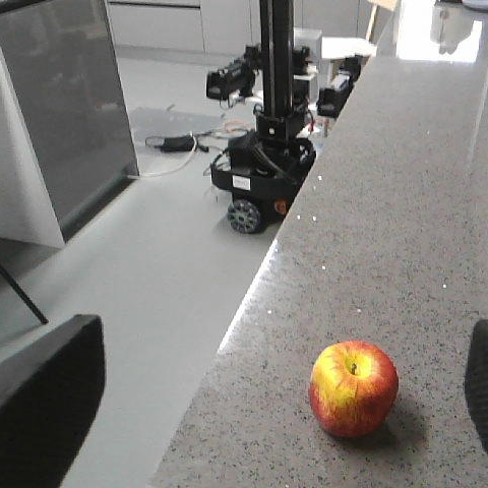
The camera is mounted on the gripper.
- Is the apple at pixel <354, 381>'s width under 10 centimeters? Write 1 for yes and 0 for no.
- 1
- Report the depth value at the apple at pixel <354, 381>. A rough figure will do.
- 39 centimeters
